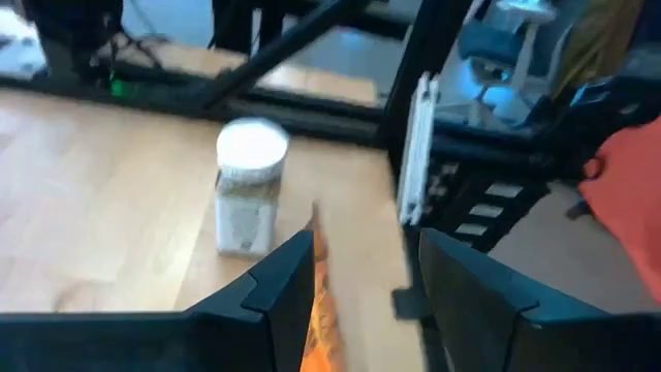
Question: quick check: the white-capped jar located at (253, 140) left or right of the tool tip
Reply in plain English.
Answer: To grasp the white-capped jar located at (253, 140), the jaws have to slide left.

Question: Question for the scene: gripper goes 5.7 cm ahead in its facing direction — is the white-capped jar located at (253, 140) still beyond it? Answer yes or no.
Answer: Yes

